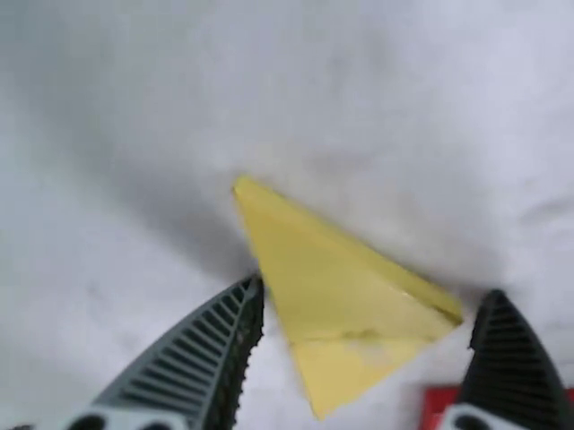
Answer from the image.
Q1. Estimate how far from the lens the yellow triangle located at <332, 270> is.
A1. Close to 0.104 m.

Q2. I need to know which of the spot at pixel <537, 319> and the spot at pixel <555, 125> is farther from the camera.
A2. That would be the spot at pixel <537, 319>.

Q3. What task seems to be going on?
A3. Picking up or placing a yellow block

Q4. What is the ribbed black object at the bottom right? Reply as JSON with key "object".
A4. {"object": "gripper finger"}

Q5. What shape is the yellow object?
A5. The yellow object is roughly triangular.

